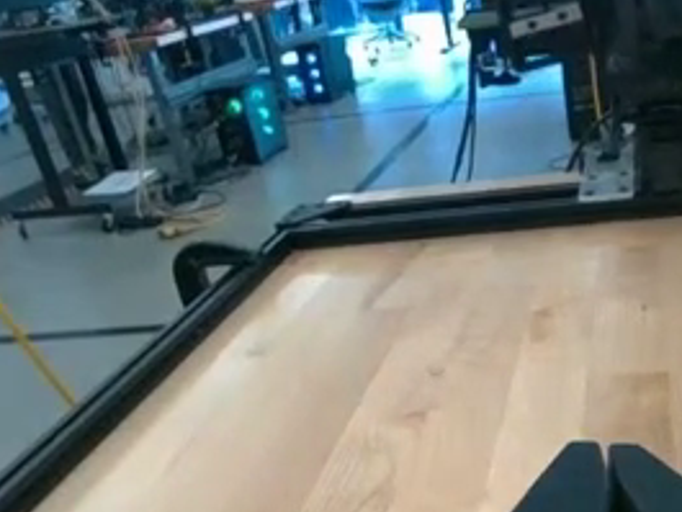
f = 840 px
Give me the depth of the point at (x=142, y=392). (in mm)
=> 594
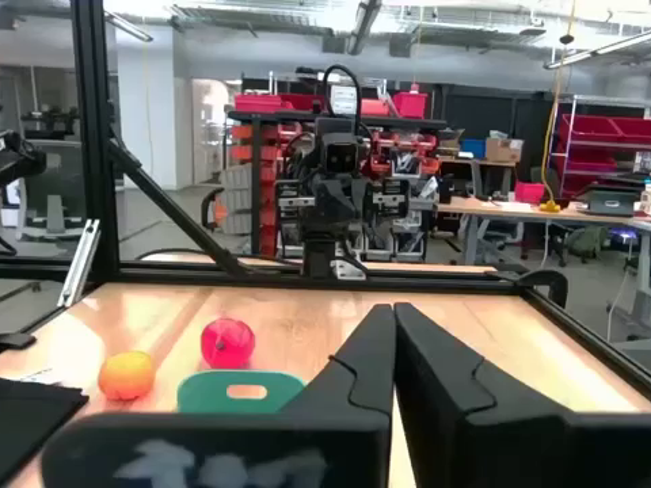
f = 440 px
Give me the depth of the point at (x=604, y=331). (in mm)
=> 2432
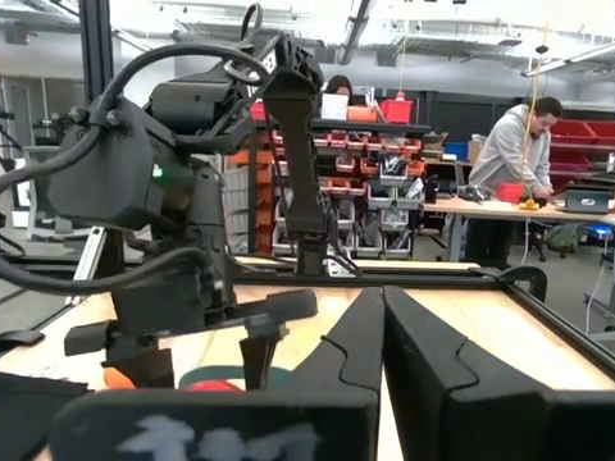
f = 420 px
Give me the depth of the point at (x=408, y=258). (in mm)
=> 2332
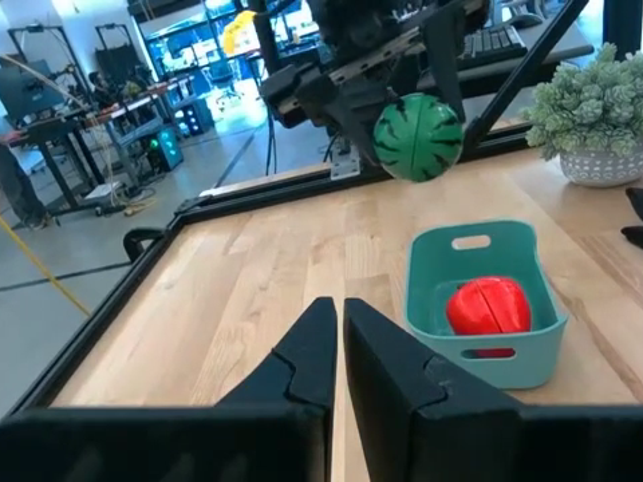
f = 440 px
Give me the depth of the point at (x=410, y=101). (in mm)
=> 294
